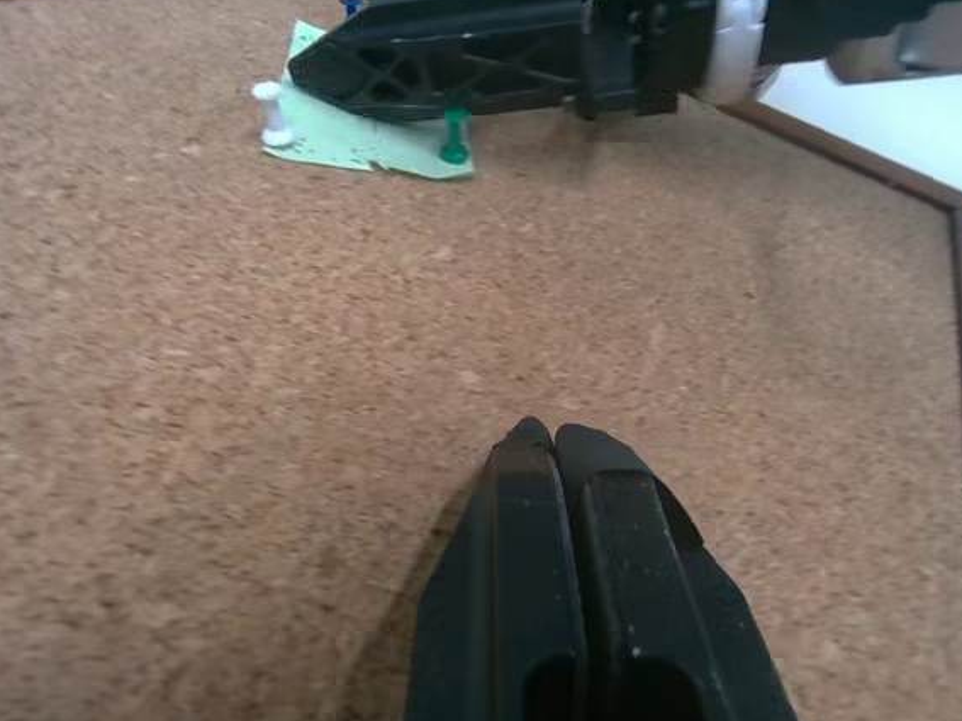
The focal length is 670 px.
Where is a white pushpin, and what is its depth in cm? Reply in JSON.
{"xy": [279, 133], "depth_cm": 15.3}
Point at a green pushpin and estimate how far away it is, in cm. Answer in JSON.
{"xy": [455, 153], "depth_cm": 16.8}
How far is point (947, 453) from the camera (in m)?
0.139
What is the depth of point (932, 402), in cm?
15.1
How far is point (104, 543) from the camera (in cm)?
8.5
